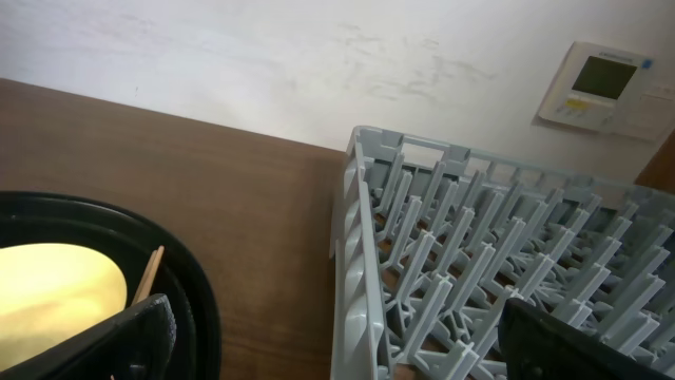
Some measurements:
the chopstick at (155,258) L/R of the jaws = Left
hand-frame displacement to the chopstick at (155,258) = 15.8 cm left; 10.7 cm down; 17.3 cm forward
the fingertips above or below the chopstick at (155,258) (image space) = Below
